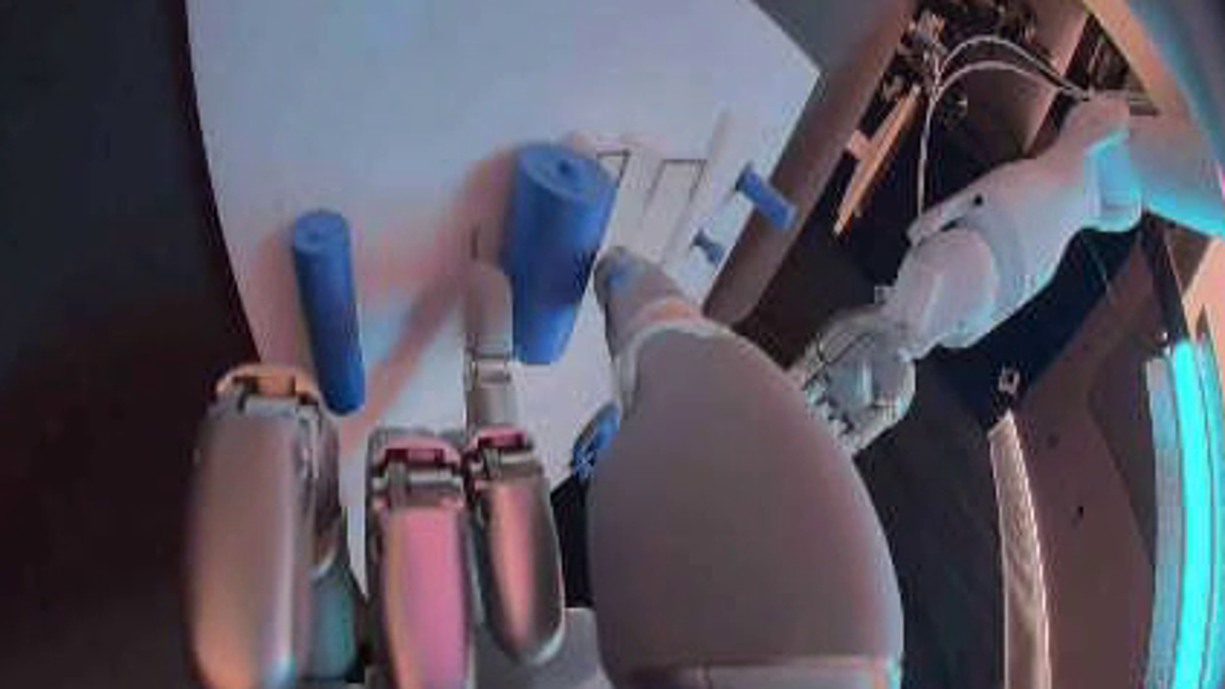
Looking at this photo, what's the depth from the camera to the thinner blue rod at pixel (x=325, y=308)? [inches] About 3.4 inches.
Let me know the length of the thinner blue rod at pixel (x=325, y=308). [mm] 49 millimetres, roughly.
